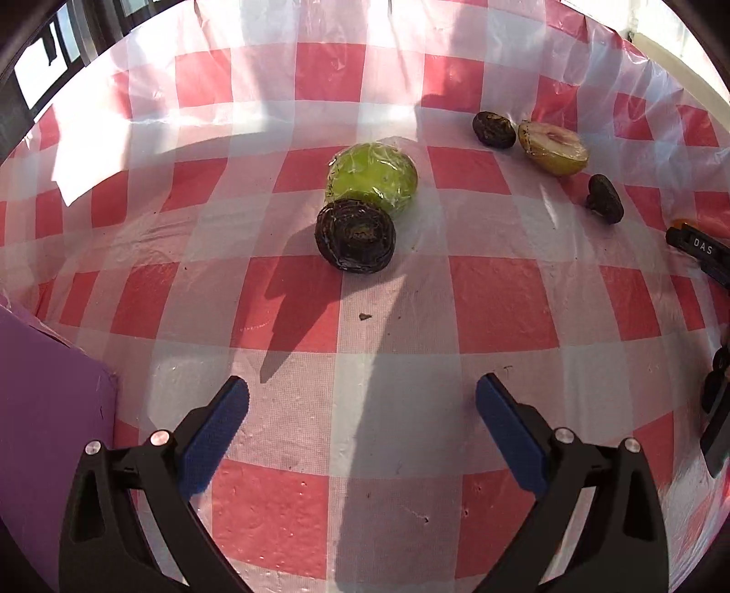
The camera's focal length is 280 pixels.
the spot at pixel <339, 411> depth value (cm)	11.3
Euclidean distance the spot at pixel <300, 184> to the spot at pixel <314, 489> (cm)	18.0
the spot at pixel <353, 234> depth from viewpoint (cm)	12.9
the spot at pixel <198, 204> depth from viewpoint (cm)	18.1
camera distance difference the spot at pixel <300, 184> vs the spot at pixel <314, 489> (cm)	8.2
the spot at pixel <353, 234>–the spot at pixel <198, 204> distance (cm)	14.0
the spot at pixel <448, 300>/the spot at pixel <252, 485> farther from lens	spot at pixel <448, 300>
the spot at pixel <339, 411> to the spot at pixel <252, 485> dist (cm)	5.4
